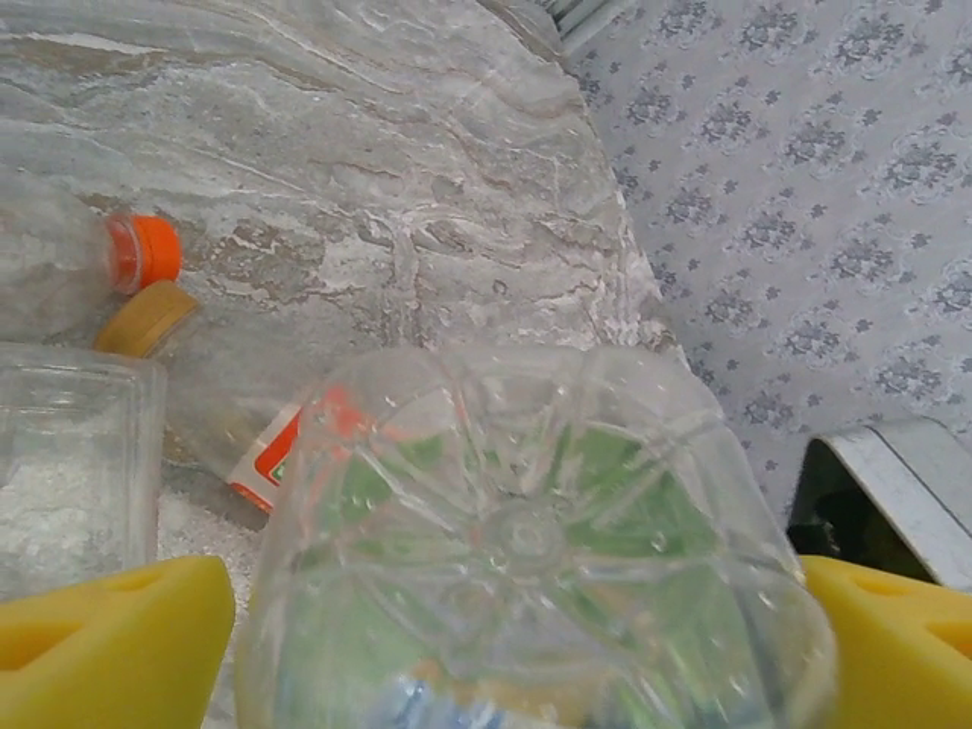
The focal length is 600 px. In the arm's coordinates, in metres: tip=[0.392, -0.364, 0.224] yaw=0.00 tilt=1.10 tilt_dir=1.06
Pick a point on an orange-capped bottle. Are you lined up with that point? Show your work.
Orange-capped bottle: at (91, 274)
Where the gripper would land if it went straight down: (139, 621)
Offset right in the picture ≈ -0.053 m
Offset up in the picture ≈ 0.116 m
Picture right, in the arm's axes = (cos(yaw), sin(yaw)) = (cos(0.00), sin(0.00)) = (1.000, 0.000)
Picture up, in the arm's axes = (-sin(yaw), cos(yaw)) = (0.000, 1.000)
Move = offset right × picture right + offset up × picture up = -0.053 × (1.000, 0.000) + 0.116 × (0.000, 1.000) = (-0.053, 0.116) m
New position = tip + move = (0.392, -0.364) + (-0.053, 0.116) = (0.339, -0.248) m
Length of the move = √((-0.053)² + 0.116²) = 0.128 m
Lined up (within 0.02 m)? 0.128 ≥ 0.02, so no
